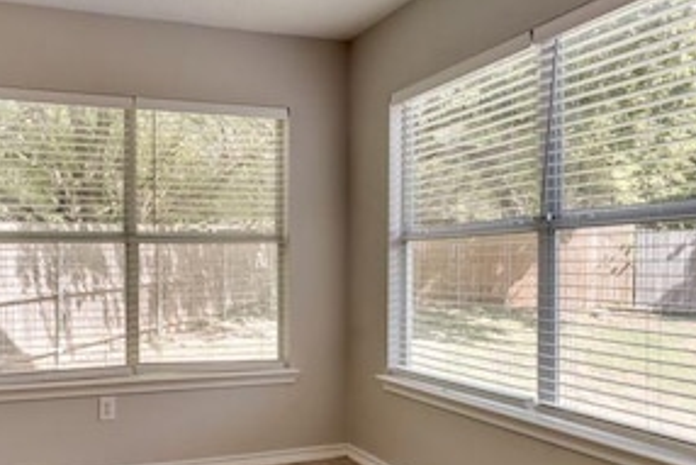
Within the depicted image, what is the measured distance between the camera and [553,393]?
2786mm

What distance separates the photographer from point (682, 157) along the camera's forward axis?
92.2 inches

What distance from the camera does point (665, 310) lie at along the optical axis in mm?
2415

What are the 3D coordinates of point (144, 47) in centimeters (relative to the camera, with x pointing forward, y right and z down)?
(344, -112, -102)

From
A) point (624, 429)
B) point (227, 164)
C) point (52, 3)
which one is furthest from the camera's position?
point (227, 164)

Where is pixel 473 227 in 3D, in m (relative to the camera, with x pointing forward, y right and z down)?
(3.19, 0.52, -0.01)

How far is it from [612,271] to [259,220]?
187cm

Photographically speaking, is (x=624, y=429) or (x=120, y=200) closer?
(x=624, y=429)

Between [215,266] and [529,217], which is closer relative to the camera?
[529,217]

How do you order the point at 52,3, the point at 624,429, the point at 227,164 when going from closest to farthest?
the point at 624,429, the point at 52,3, the point at 227,164

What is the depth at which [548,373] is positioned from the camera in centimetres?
280

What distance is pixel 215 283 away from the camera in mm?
3634

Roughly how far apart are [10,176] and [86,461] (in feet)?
5.13

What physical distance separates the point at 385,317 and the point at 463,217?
0.75 metres

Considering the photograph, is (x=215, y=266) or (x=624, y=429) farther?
(x=215, y=266)

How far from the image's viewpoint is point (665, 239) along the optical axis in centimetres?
241

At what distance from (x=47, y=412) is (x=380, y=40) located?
2.72 meters

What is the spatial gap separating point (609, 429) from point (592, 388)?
0.15m

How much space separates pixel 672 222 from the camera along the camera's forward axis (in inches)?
93.7

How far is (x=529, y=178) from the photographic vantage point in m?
2.90

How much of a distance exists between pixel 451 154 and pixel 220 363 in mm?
1651

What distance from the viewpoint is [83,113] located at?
3.25 m

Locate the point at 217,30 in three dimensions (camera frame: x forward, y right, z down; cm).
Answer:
(367, -76, -115)
